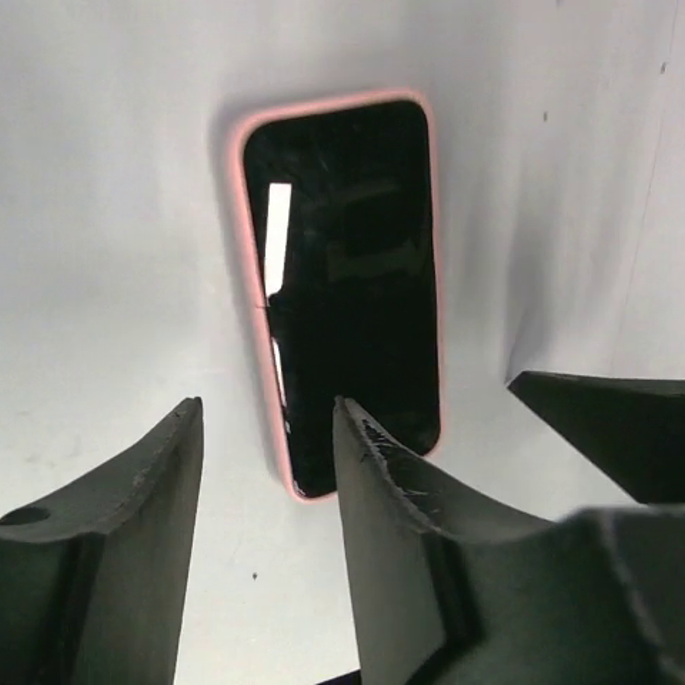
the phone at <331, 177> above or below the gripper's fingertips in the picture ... above
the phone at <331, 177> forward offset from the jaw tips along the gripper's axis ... 8.3 cm
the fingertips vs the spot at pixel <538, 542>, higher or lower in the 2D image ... higher
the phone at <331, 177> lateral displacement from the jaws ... right 2.4 cm
